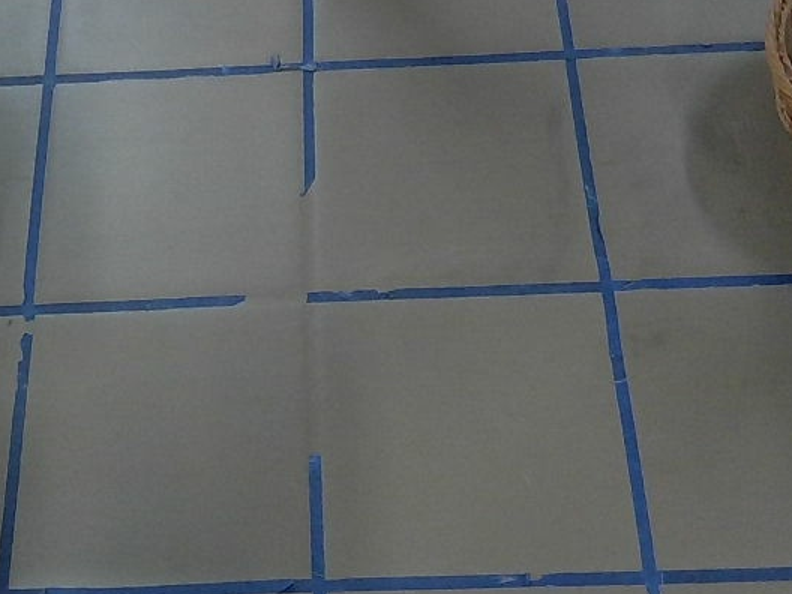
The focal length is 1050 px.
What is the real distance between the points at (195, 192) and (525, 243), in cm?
29.2
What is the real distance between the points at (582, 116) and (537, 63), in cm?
6.9
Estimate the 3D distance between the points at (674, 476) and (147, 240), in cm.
47.2
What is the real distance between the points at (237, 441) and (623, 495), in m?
0.301
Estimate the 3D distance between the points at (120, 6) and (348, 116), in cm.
26.1
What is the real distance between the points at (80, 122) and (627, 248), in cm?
50.4
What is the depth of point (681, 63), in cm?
95.6
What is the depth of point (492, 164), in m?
0.929
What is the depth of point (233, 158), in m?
0.946
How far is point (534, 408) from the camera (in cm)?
83.4
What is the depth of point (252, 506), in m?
0.812
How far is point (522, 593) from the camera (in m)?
0.774
